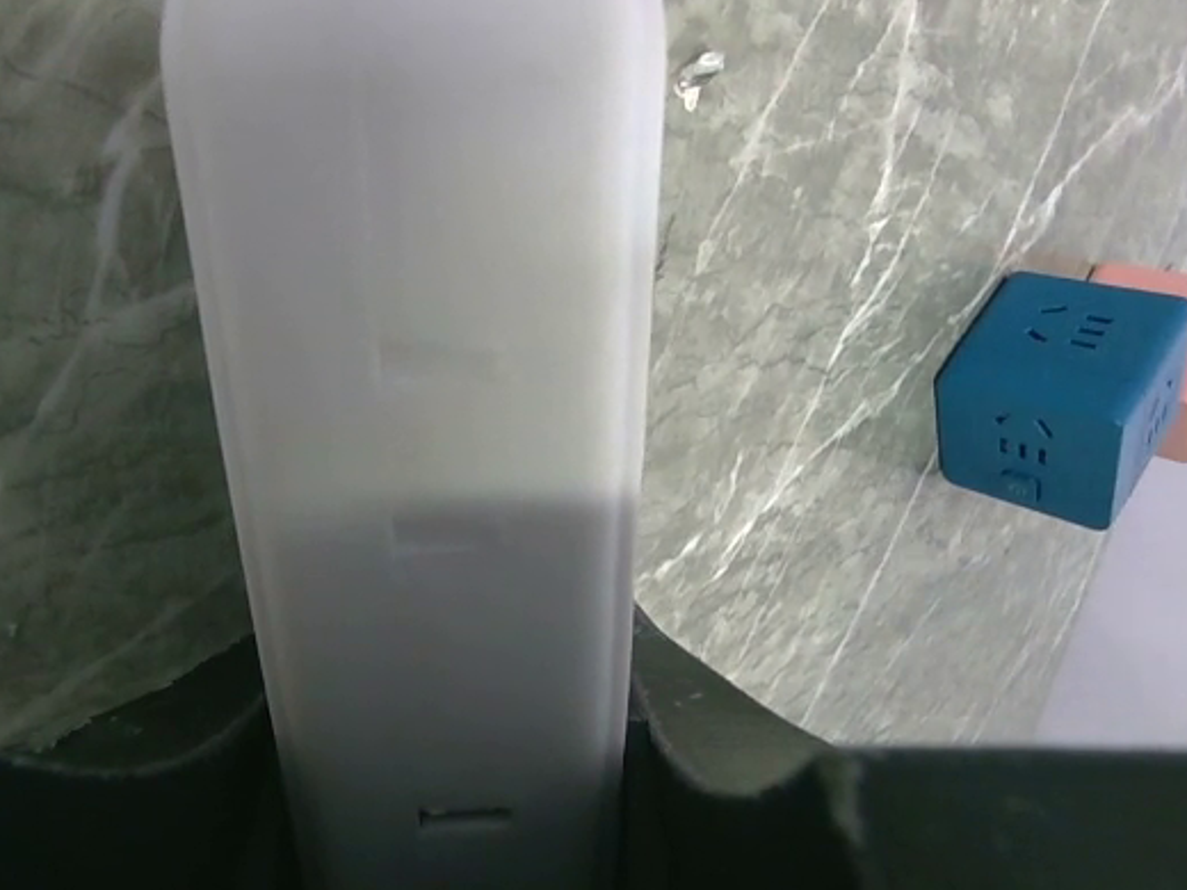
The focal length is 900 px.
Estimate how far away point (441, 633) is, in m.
0.075
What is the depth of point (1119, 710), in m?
0.657
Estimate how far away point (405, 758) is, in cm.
8.0
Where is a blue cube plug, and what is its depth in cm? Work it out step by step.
Location: (1058, 391)
Edges: (1022, 506), (1091, 284)
Apparent size = sqrt((1091 - 1022)^2 + (506 - 284)^2) = 232 px
Physical size ≈ 8.0 cm
Depth = focal length * physical size / apparent size = 900 * 8.0 / 232 = 31.0 cm
